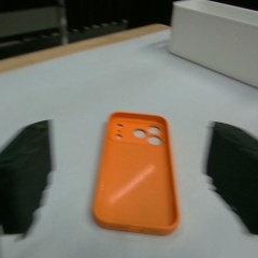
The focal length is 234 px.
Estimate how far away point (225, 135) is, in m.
0.088
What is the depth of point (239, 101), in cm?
36.4
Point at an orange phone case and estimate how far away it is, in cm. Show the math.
Position in the image: (137, 168)
Endpoints: (99, 168), (174, 177)
Size in the image = √((174 − 99)² + (177 − 168)²) = 76 px
Actual size ≈ 7.7 cm
Distance from the camera = focal length × actual size ÷ size in the image = 234 × 7.7 ÷ 76 = 23.7 cm
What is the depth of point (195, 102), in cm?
35.5
